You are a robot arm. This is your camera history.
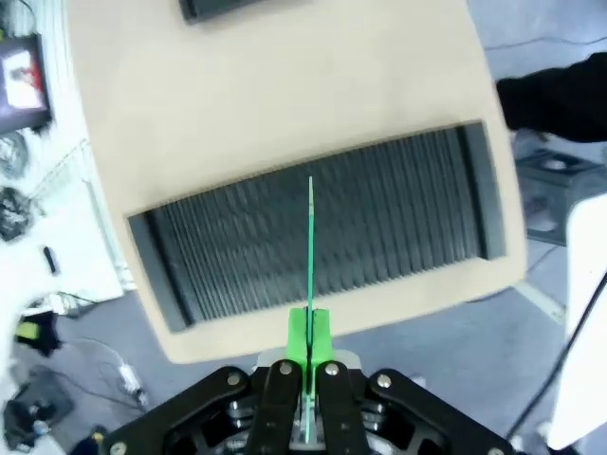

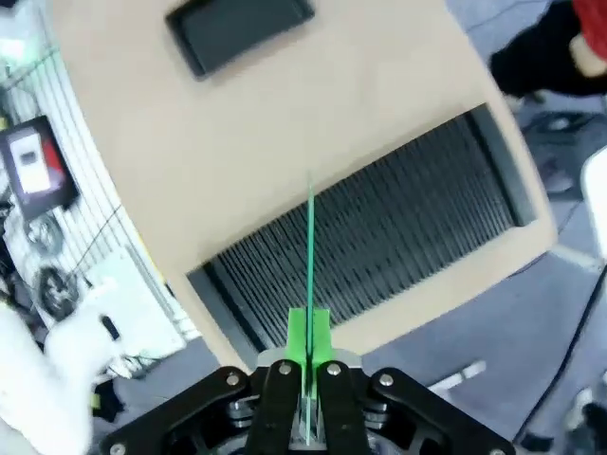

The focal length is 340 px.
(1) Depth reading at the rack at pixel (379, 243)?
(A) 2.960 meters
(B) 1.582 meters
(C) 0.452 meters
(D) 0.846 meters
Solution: (C) 0.452 meters
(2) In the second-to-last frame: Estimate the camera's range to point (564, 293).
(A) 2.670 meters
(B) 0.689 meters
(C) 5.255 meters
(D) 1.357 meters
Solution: (D) 1.357 meters
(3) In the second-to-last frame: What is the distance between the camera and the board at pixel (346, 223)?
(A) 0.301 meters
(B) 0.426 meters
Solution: (B) 0.426 meters
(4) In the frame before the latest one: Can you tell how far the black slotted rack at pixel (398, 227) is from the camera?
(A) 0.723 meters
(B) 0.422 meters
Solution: (B) 0.422 meters
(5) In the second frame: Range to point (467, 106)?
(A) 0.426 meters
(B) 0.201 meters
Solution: (A) 0.426 meters
